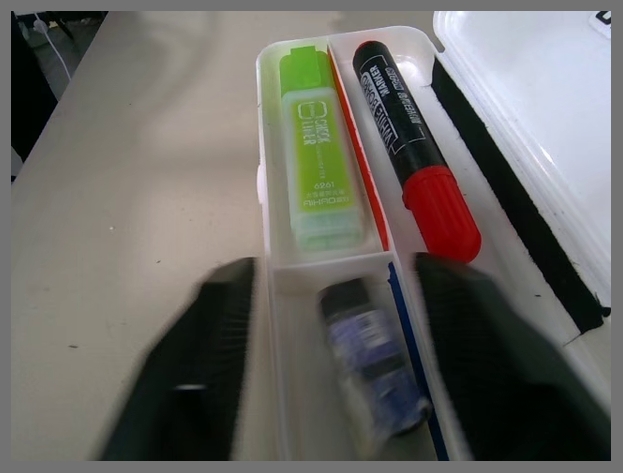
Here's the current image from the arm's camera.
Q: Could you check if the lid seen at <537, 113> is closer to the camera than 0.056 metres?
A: No.
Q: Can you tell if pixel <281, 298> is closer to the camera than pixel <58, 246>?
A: Yes.
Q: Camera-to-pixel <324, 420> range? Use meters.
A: About 0.102 metres.
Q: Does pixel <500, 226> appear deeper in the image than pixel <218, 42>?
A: No.
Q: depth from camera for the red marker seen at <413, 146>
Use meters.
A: About 0.134 metres.
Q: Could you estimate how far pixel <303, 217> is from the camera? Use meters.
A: About 0.122 metres.
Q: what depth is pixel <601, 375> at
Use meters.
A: About 0.100 metres.
